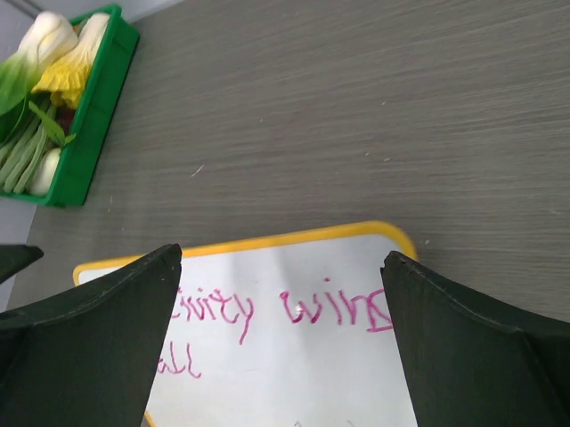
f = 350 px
camera range to the board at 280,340 (centimetres):
24
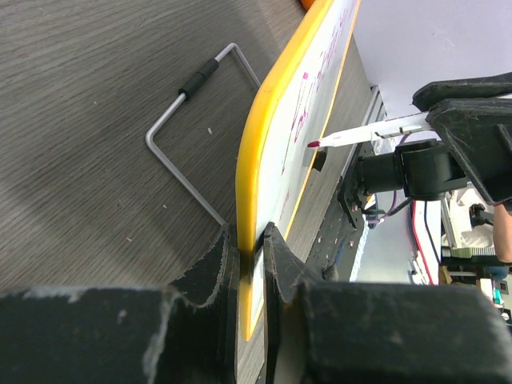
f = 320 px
camera range to the board at 278,120 (centimetres):
9
